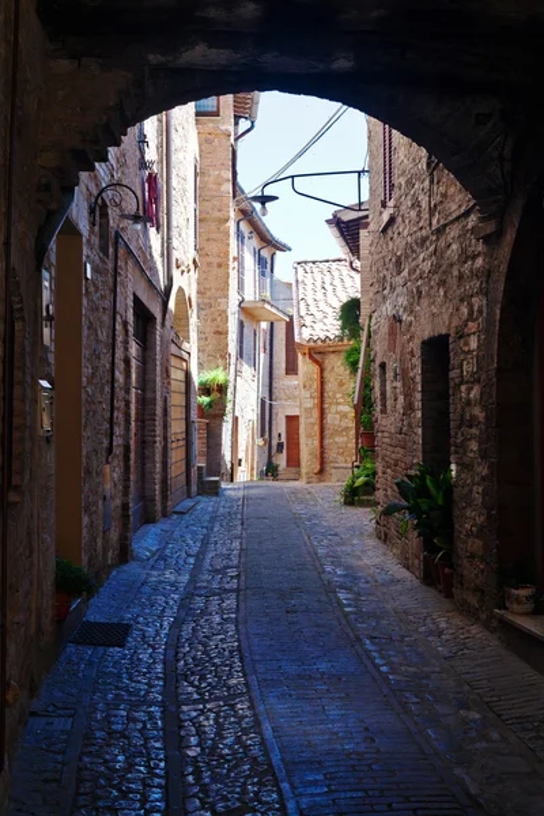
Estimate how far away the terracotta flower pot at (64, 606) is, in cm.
591.8
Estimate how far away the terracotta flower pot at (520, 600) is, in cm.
602.3
